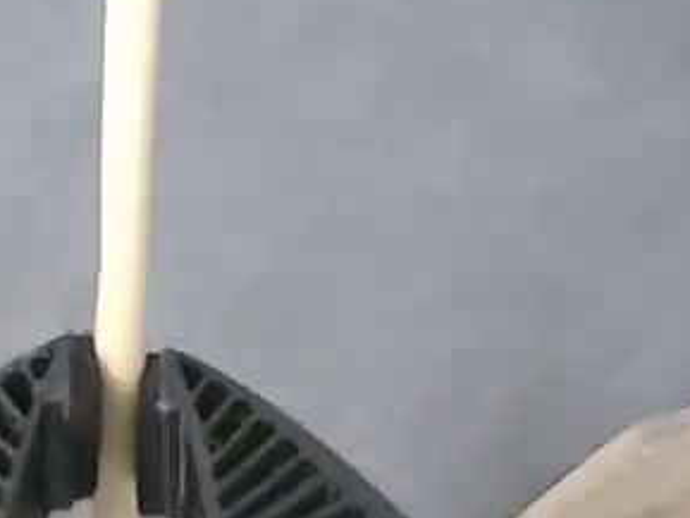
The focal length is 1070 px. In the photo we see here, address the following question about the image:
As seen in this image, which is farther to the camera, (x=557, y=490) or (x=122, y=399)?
(x=557, y=490)

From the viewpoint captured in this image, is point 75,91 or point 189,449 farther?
point 75,91

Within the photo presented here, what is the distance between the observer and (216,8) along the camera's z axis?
1.198ft

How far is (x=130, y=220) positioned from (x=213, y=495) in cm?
3.6

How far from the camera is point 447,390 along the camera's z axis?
33.1 centimetres

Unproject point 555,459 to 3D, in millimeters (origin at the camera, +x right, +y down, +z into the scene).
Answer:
(61, 58, 330)

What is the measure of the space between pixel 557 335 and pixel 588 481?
68 millimetres

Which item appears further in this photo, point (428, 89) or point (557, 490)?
point (428, 89)

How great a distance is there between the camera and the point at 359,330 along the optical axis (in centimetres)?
33.2

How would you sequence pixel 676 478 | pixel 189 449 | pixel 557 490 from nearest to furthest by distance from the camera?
pixel 189 449
pixel 676 478
pixel 557 490

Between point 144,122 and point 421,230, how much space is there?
0.231 metres

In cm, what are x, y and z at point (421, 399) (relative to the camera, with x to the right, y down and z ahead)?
(2.2, 4.1, 32.7)

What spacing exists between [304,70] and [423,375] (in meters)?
0.110

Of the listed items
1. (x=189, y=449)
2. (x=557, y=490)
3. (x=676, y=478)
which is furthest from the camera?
(x=557, y=490)

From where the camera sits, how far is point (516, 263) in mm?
353

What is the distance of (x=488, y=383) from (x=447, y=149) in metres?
0.080

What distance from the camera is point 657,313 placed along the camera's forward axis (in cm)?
35.7

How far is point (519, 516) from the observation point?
0.319m

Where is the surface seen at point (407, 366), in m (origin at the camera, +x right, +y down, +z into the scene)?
(0.018, 0.032, 0.331)

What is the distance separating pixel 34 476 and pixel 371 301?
0.757 ft

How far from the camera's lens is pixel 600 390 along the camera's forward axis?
34.2cm

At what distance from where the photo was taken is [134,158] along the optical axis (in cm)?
12.4

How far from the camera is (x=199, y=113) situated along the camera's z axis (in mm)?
348
